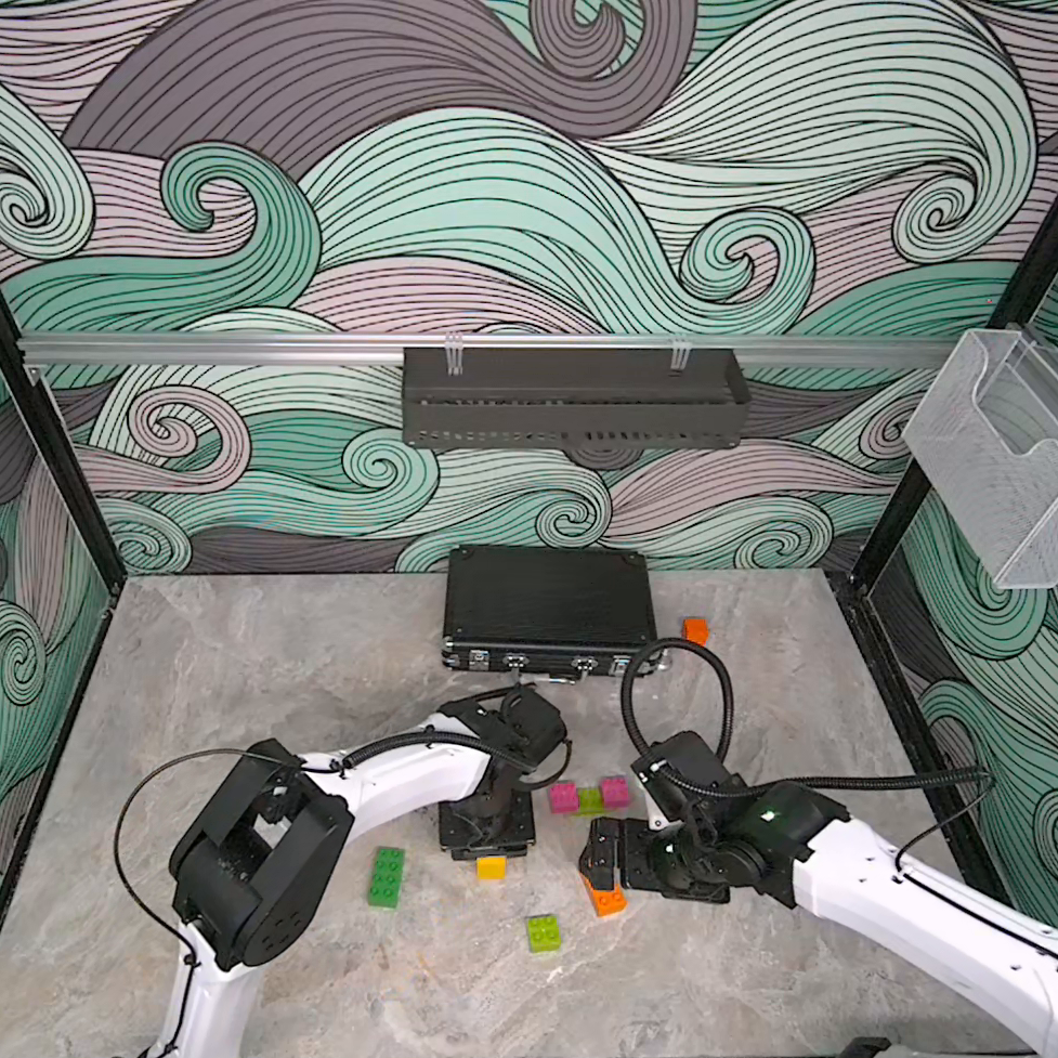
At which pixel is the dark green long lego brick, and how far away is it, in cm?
(389, 871), 91.1 cm
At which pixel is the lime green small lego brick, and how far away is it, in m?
(543, 932), 0.863 m
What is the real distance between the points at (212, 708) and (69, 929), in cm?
31.9
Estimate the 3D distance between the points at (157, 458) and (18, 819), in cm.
51.8
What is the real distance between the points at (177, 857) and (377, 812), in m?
0.141
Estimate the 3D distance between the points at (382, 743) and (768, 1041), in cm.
54.9
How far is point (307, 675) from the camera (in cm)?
111.8
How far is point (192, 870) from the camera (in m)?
0.534
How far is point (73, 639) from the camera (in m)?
1.158
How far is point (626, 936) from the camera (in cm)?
87.9
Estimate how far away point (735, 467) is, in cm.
113.2
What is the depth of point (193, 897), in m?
0.535
